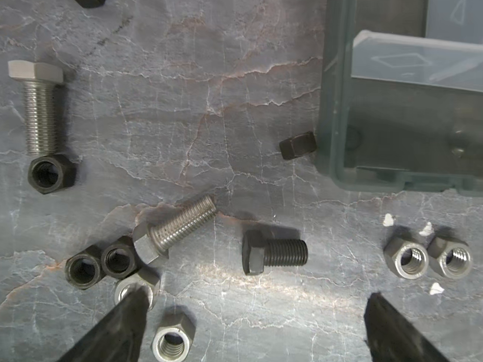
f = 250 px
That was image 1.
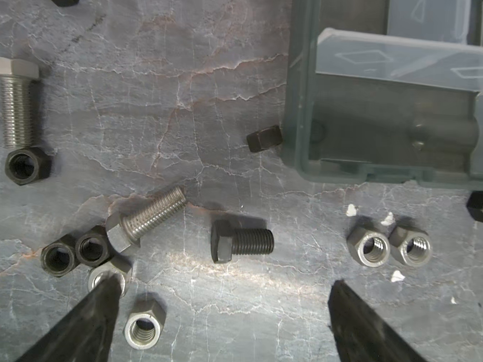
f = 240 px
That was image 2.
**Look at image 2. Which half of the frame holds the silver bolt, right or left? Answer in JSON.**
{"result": "left"}

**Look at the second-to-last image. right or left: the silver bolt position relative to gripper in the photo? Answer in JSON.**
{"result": "left"}

